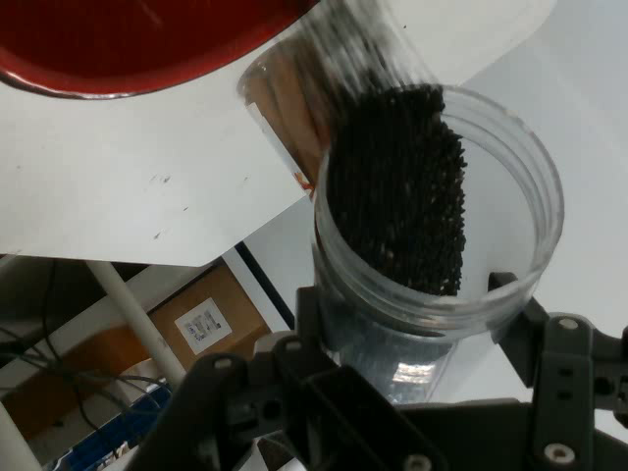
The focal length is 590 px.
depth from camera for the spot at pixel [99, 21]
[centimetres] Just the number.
19.0
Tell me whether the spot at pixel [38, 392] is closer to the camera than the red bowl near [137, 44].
No
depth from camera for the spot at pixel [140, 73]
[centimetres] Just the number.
20.0
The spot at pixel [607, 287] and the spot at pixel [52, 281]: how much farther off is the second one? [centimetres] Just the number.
27.0
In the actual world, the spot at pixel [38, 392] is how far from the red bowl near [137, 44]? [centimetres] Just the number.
129.6
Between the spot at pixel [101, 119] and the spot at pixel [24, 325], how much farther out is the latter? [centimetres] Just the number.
116.1
